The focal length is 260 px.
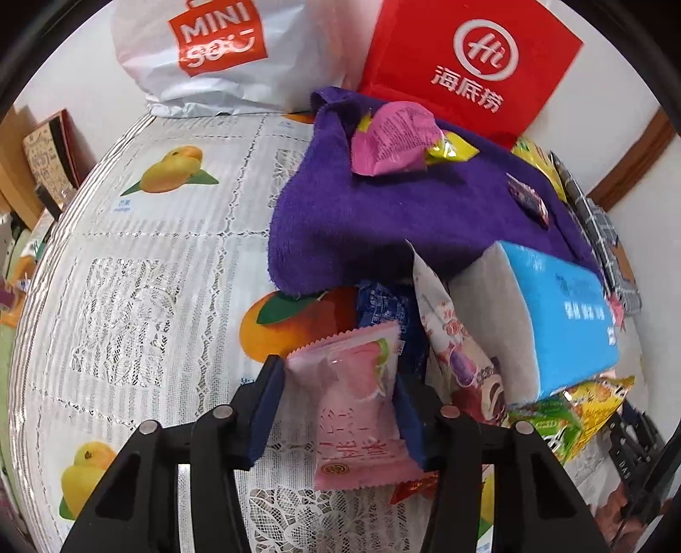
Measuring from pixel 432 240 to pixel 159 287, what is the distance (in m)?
0.155

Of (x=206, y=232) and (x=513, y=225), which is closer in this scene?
(x=206, y=232)

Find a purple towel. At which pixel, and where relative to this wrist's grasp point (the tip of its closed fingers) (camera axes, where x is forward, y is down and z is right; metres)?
(383,221), offset (0.001, -0.073, 0.025)

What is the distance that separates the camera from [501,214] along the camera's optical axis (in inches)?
8.94

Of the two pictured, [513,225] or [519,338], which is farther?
[513,225]

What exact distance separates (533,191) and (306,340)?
0.316 metres

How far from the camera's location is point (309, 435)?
0.111 metres

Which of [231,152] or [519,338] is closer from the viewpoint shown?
[519,338]

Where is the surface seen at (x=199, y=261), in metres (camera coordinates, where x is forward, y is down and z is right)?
(0.139, -0.020, -0.080)

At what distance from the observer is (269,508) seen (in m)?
0.090

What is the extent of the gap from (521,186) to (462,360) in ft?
0.854

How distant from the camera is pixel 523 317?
102 millimetres

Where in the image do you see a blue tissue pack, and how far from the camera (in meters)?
[557,315], 0.101 meters

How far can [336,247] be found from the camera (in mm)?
126

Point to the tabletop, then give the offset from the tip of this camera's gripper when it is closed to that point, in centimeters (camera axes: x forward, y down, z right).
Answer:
(141,272), offset (-0.3, -4.9, -11.7)

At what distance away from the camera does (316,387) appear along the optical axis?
95 mm

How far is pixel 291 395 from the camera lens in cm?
11.8

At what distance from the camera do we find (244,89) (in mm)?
196

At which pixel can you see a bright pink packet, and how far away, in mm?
(392, 141), 167 mm

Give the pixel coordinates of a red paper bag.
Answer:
[472,59]

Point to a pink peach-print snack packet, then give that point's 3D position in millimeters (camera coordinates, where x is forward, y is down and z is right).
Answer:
(353,408), at (89, 41, 6)

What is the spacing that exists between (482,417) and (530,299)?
0.201ft

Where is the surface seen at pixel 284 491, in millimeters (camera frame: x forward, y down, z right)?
(96, 92, -23)
